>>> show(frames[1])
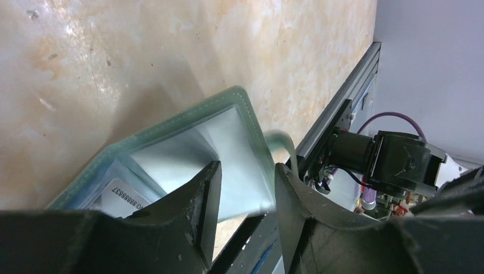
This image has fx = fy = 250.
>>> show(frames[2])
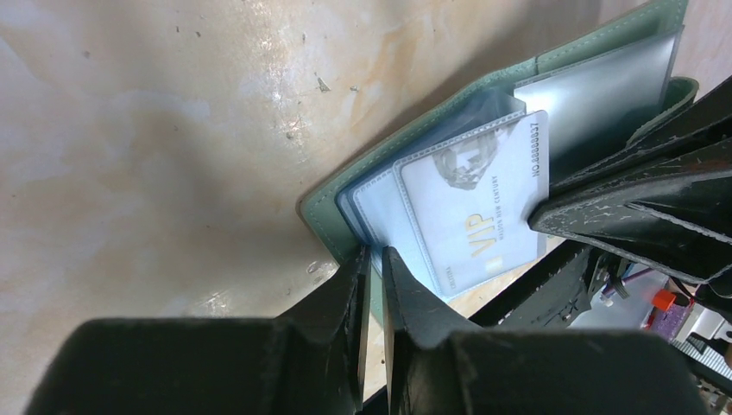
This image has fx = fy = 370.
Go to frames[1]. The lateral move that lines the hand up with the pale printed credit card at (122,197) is 6.7 centimeters left.
